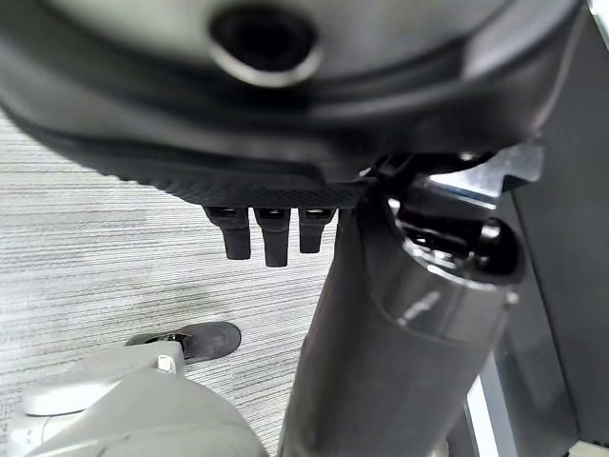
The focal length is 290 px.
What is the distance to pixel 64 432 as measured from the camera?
0.133 m

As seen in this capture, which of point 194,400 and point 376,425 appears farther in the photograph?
point 194,400

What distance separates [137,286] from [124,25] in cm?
61.3

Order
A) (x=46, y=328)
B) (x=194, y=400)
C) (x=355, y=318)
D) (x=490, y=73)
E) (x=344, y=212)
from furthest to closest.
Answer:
(x=46, y=328) → (x=194, y=400) → (x=344, y=212) → (x=355, y=318) → (x=490, y=73)

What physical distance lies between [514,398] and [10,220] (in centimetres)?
106.2

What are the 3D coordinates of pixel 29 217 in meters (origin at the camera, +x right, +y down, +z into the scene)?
(-0.523, -0.040, 0.518)

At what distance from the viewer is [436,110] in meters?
0.049

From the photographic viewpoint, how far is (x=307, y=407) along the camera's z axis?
80 mm

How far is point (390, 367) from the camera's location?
0.063m

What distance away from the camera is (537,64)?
44 mm

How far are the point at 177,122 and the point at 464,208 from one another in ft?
0.200

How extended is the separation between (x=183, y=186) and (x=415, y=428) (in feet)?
0.267

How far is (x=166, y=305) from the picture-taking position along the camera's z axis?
563mm

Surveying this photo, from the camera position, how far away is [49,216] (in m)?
0.527

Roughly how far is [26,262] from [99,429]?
0.559 m

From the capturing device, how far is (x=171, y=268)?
57.6cm

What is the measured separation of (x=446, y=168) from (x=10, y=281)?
2.319 ft

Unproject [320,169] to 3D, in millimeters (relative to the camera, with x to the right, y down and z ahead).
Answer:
(0, -15, 62)

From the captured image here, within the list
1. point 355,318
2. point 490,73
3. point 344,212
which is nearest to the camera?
point 490,73

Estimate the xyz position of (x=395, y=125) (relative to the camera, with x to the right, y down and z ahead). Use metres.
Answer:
(0.014, -0.021, 0.052)

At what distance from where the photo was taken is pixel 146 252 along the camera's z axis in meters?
0.565

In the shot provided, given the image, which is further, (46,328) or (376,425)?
(46,328)

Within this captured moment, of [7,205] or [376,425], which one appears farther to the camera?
[7,205]
